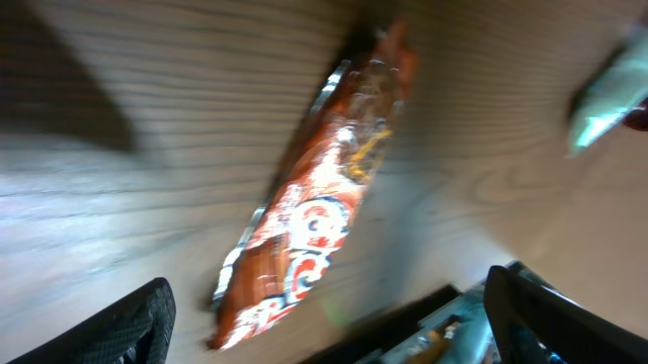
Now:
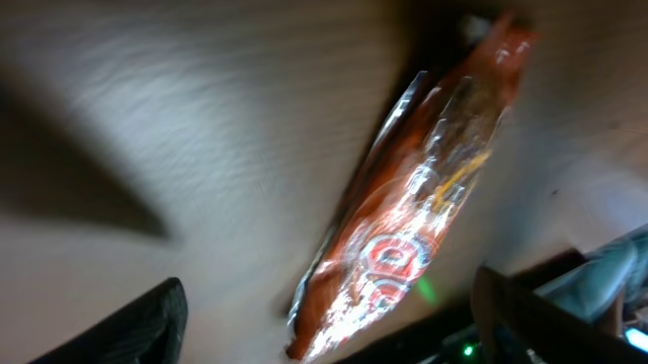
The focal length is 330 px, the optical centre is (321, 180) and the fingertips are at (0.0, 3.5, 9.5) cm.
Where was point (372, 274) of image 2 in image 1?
[297, 245]
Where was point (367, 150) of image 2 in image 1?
[302, 123]
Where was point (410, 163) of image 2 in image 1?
[336, 127]
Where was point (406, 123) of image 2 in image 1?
[334, 96]
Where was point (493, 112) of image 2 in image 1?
[391, 96]
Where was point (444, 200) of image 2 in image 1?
[359, 169]
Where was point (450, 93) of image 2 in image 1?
[364, 71]
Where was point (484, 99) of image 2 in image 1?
[386, 81]
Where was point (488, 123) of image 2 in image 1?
[388, 103]
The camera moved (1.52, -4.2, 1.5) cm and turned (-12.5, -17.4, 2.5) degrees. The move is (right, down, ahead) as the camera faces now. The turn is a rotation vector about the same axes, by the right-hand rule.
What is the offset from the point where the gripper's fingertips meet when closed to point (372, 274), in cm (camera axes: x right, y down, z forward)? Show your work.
In image 1: (297, 245)
Lens distortion: small
Corrected for the turn = (297, 245) rotated by (12.5, 17.4, -2.5) degrees = (400, 171)
Disparity in y = 171 - 274 = -103 px
Pixels from centre = 171 - 180 = -9 px
Depth = (focal length * move down - pixels from centre * move ahead) / disparity = (330 * (-4.2) - (-9) * 1.5) / (-103) = (-1386 - (-13.5)) / (-103) = -1372.5 / (-103) = 13.3 cm
Right of the camera = (x - centre x) * depth / focal length = (372 - 321) * 13.3 / 330 = 2.1 cm
Down from the camera = (y - centre y) * depth / focal length = (274 - 180) * 13.3 / 330 = 3.8 cm
From the fingertips = (right, down, depth) - fingertips = (2.1, 3.8, 13.3) - (0.0, 3.5, 9.5) = (2.1, 0.3, 3.8) cm
Between the fingers? no
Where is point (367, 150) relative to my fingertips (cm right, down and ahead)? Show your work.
In image 1: (302, 123)
Lens distortion: small
Corrected for the turn = (302, 123) rotated by (12.5, 17.4, -2.5) degrees = (402, 40)
Disparity in y = 40 - 150 = -110 px
Pixels from centre = 40 - 180 = -140 px
Depth = (focal length * move down - pixels from centre * move ahead) / disparity = (330 * (-4.2) - (-140) * 1.5) / (-110) = (-1386 - (-210)) / (-110) = -1176 / (-110) = 10.7 cm
Right of the camera = (x - centre x) * depth / focal length = (367 - 321) * 10.7 / 330 = 1.5 cm
Down from the camera = (y - centre y) * depth / focal length = (150 - 180) * 10.7 / 330 = -1.0 cm
From the fingertips = (right, down, depth) - fingertips = (1.5, -1.0, 10.7) - (0.0, 3.5, 9.5) = (1.5, -4.5, 1.2) cm
Between the fingers? no
